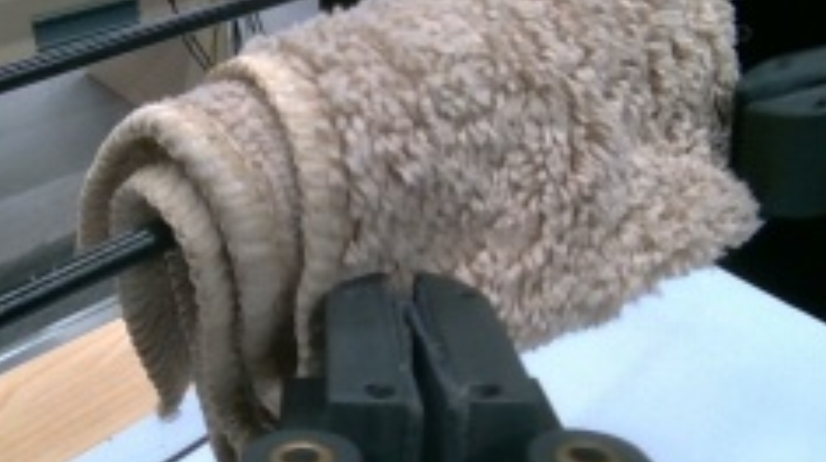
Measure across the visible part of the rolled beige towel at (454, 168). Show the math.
True size ≈ 12.4 cm
Opposite edges: (123, 303), (732, 56)
Size in the image = √((732 - 123)² + (303 - 56)²) = 657 px
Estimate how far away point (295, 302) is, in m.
0.103
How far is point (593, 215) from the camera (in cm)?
13.4
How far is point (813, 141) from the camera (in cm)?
13.6
